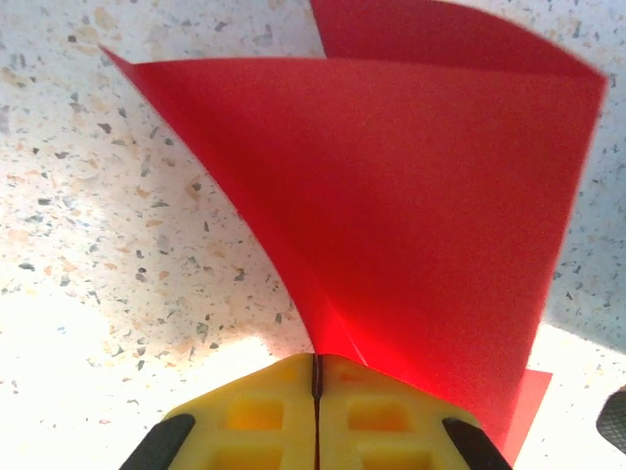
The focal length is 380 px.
Query: Is the paper plane at column 420, row 224 to your left, gripper-wise? (Y/N)
Result: N
Query: How far forward of the tool tip is the paper plane at column 420, row 224, along the tool axis? Use mm. Number only.
Result: 29
